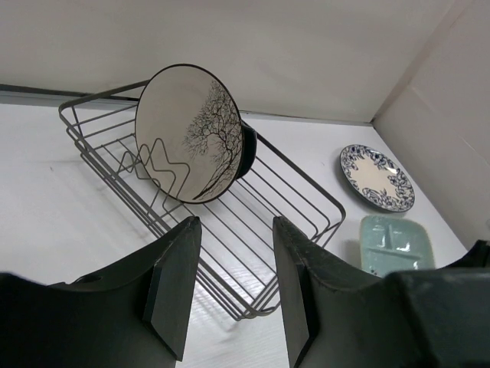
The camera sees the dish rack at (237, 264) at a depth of 480 millimetres.
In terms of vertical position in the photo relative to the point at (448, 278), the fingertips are further up.
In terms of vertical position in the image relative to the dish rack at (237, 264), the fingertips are further up.
